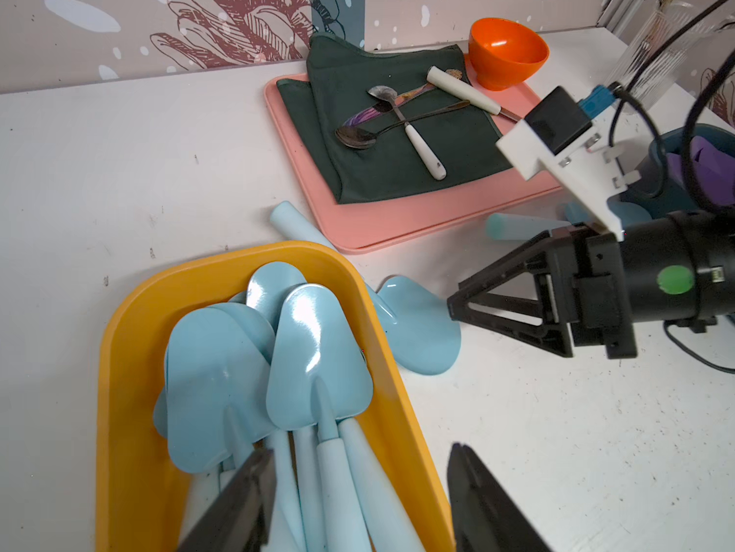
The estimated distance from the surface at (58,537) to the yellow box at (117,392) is 9.6 centimetres.
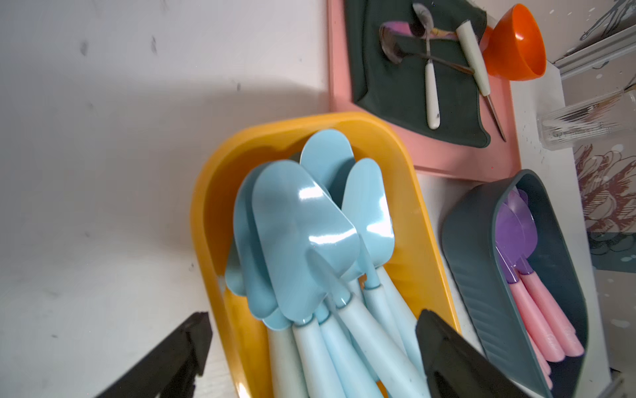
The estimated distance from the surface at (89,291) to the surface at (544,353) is 47.5 centimetres.
